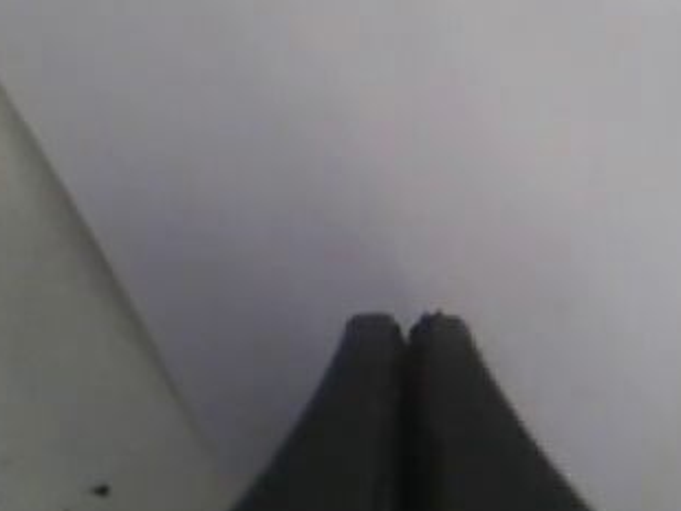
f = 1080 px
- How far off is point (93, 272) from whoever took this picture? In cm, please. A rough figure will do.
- 12 centimetres
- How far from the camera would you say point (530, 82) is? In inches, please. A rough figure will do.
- 6 inches
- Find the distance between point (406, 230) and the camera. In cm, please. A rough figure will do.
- 14 centimetres
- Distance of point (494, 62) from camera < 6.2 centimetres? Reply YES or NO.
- NO
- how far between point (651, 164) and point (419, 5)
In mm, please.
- 43 millimetres
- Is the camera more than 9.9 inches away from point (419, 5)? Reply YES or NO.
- NO
